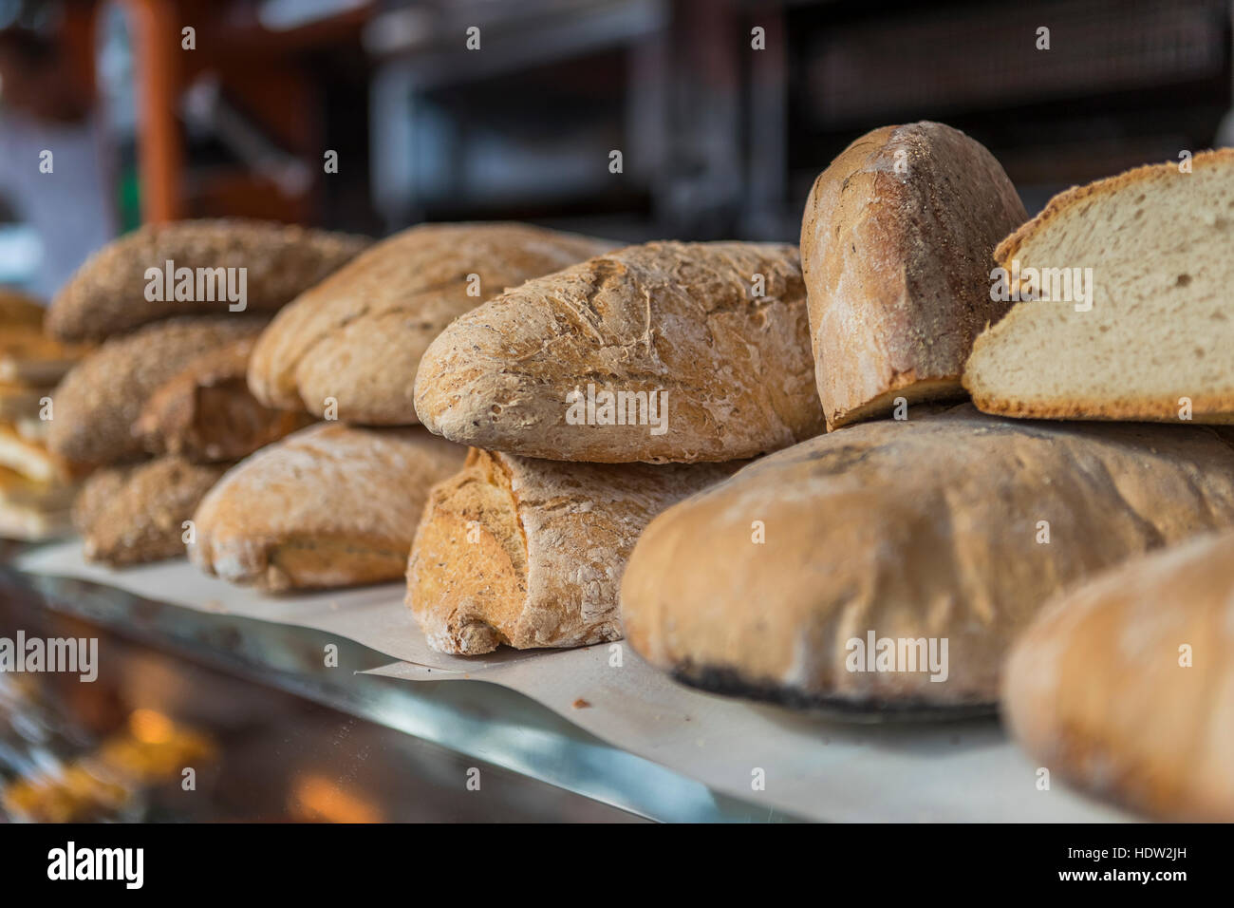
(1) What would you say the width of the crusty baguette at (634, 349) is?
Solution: 11.9 centimeters
